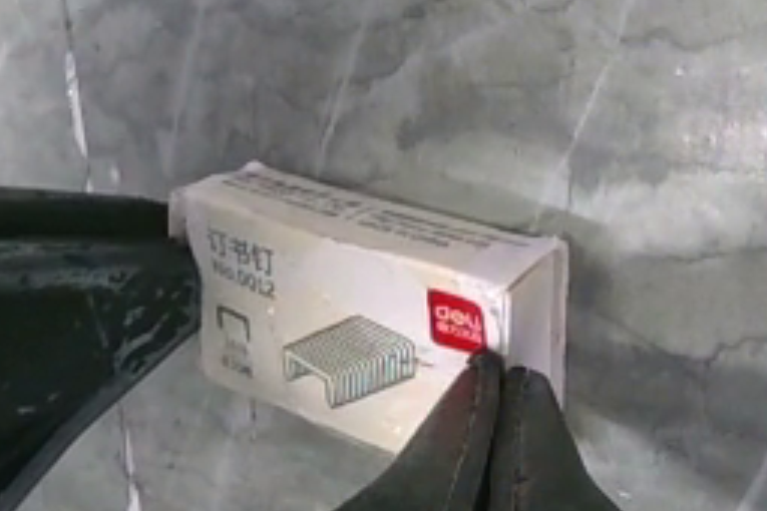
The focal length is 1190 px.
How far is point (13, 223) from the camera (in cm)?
16.4
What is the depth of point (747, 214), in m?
0.136
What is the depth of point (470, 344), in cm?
14.5
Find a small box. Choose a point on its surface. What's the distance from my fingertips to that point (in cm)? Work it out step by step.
Where the fingertips would meet: at (502, 400), depth ≈ 14.9 cm
Small box: at (347, 302), depth ≈ 15.5 cm
Forward = object depth - fingertip depth = 15.5 - 14.9 = 0.6 cm
Right of the fingertips ≈ -2.0 cm
Down from the fingertips ≈ -1.2 cm
Straight-line distance = √(forward² + right² + down²) = √(0.6² + (-2.0)² + (-1.2)²) = 2.4 cm
